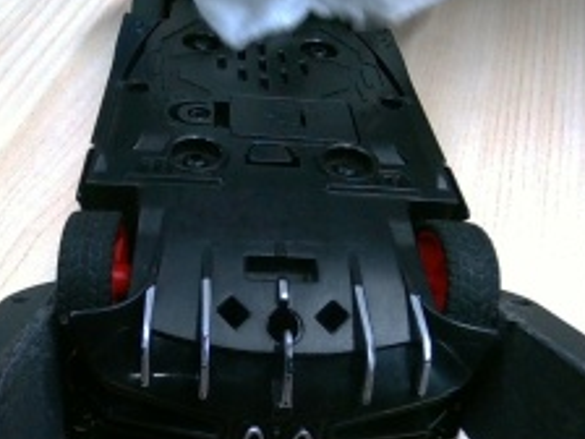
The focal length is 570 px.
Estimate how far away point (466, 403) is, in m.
0.087
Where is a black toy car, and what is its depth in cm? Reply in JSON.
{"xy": [278, 275], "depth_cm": 7.6}
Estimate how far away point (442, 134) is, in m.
0.157
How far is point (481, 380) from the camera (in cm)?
8.3
